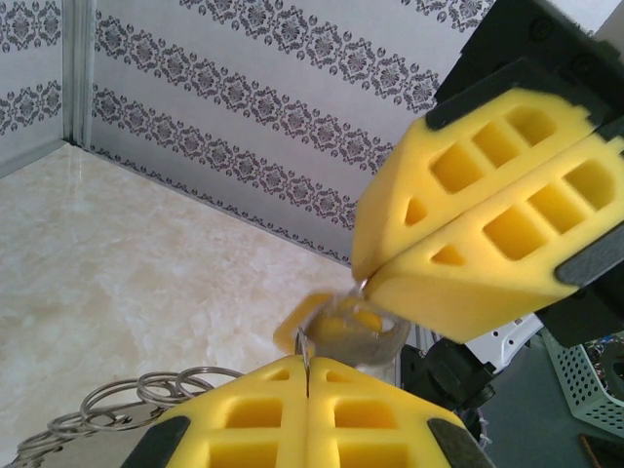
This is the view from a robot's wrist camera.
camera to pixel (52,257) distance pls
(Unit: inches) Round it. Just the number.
21
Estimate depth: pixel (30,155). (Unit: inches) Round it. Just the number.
27
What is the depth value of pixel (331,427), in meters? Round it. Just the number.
0.06
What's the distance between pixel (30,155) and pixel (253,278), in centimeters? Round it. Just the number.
46
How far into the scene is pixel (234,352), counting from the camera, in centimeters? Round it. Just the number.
53
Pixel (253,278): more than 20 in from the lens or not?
Yes.
